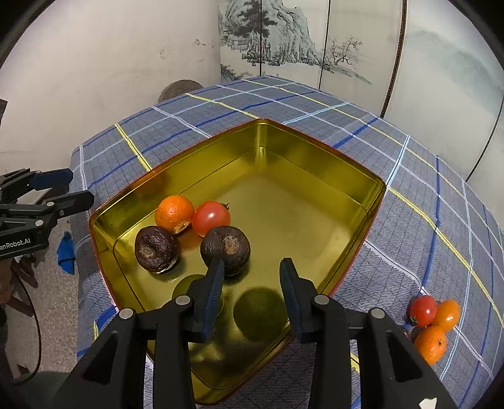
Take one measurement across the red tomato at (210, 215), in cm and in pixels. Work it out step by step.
True size ≈ 3.3 cm
Edge pixels: (192, 224), (227, 208)
Size in the image = √((227 − 192)² + (224 − 208)²) = 38 px
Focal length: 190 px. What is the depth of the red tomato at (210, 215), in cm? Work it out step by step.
Depth = focal length × true size ÷ size in the image = 190 × 3.3 ÷ 38 = 16.5 cm
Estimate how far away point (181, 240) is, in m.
0.172
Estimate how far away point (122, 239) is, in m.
0.168
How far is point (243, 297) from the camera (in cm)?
14.2
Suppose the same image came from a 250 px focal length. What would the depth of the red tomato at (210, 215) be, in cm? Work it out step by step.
Depth = focal length × true size ÷ size in the image = 250 × 3.3 ÷ 38 = 21.7 cm
